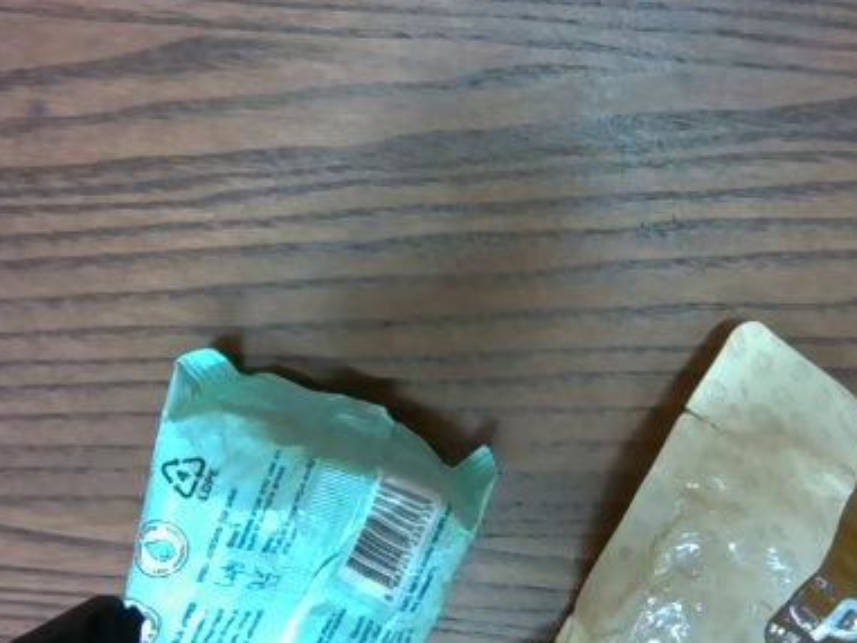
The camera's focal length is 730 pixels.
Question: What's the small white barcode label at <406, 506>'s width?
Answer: About 0.5 in

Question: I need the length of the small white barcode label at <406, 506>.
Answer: About 1.1 in

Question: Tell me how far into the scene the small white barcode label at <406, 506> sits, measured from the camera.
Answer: About 6.6 in

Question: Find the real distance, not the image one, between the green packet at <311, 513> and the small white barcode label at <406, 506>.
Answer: About 0.8 in

